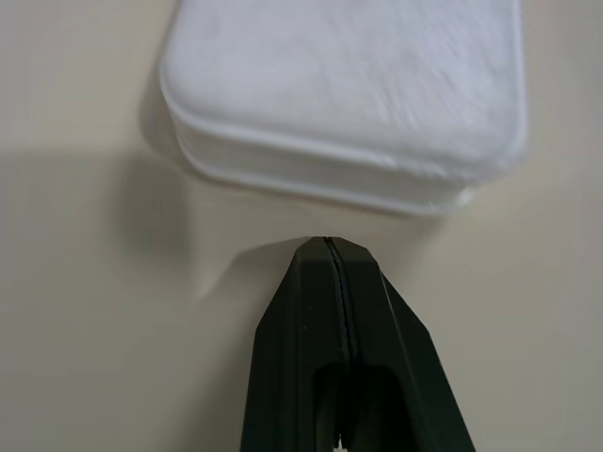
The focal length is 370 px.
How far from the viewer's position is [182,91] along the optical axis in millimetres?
74

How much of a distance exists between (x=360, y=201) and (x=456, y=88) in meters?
0.035

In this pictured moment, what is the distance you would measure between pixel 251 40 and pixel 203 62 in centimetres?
1.1

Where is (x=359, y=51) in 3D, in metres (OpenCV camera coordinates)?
(0.012, -0.037, 0.078)

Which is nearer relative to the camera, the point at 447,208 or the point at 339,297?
the point at 339,297

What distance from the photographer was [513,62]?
81 mm

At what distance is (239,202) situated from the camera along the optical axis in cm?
9.8

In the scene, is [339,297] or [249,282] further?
[249,282]

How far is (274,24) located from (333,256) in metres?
0.051

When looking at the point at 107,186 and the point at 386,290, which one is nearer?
the point at 386,290

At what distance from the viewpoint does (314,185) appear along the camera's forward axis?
0.096 meters

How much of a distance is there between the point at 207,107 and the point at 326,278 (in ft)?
0.134

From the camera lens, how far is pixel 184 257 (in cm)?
9.4

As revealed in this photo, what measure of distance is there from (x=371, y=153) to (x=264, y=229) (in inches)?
1.40

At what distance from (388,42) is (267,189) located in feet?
0.148

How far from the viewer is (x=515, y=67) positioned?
81mm

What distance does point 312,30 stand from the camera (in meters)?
0.079

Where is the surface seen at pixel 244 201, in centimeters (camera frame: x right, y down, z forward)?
(-1.5, -0.7, 9.8)

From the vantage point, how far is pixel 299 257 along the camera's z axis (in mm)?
75

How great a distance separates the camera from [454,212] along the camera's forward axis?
9.8 centimetres

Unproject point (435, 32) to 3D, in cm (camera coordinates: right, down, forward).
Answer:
(2.9, -4.3, 8.1)
